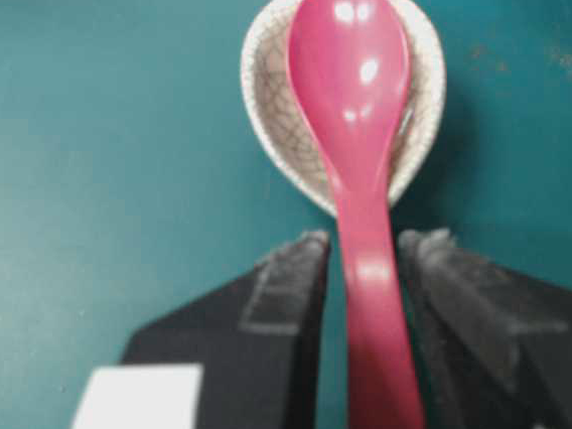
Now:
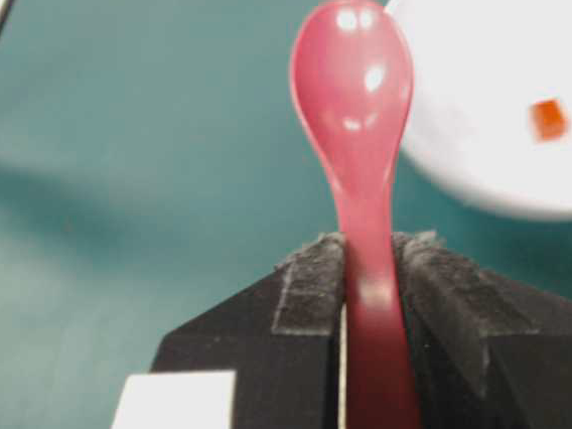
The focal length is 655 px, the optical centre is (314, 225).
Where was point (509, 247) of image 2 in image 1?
[541, 13]
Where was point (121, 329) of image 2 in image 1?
[38, 89]
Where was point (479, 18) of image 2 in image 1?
out of view
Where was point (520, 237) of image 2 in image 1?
[554, 3]
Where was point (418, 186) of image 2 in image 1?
out of view
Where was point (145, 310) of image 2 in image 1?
[72, 69]
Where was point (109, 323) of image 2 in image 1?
[23, 83]
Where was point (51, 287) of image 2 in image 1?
out of view
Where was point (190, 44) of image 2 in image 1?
out of view
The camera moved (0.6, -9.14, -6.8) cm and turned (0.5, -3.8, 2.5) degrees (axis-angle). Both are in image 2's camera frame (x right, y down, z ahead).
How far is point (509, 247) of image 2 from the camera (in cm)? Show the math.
Match in image 1: (541, 13)
Lens distortion: small
Corrected for the turn = (541, 13) rotated by (-0.5, 3.8, -2.5) degrees = (580, 3)
Parallax in y = 3 − 247 = -244 px
Pixels from centre = 3 − 225 = -222 px
Depth = (focal length × move down − pixels from centre × move ahead) ÷ parallax = (655 × (-9.14) − (-222) × (-6.8)) ÷ (-244) = (-5986.7 − 1509.6) ÷ (-244) = -7496.3 ÷ (-244) = 30.7 cm
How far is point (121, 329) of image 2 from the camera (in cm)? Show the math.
Match in image 1: (38, 89)
Lens distortion: small
Corrected for the turn = (38, 89) rotated by (-0.5, 3.8, -2.5) degrees = (83, 109)
Parallax in y = 109 − 329 = -220 px
Pixels from centre = 109 − 225 = -116 px
Depth = (focal length × move down − pixels from centre × move ahead) ÷ parallax = (655 × (-9.14) − (-116) × (-6.8)) ÷ (-220) = (-5986.7 − 788.8) ÷ (-220) = -6775.5 ÷ (-220) = 30.8 cm
